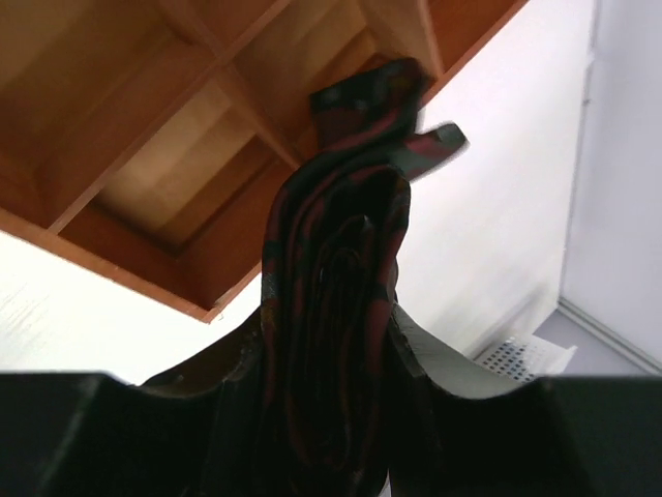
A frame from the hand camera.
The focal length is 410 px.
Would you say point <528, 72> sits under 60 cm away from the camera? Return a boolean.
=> True
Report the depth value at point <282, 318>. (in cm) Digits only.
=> 10.5
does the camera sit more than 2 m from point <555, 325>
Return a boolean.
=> False
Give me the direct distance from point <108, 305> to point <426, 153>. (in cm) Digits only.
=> 17.9
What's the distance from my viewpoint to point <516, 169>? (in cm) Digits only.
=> 41.2
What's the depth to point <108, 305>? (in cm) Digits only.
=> 21.0
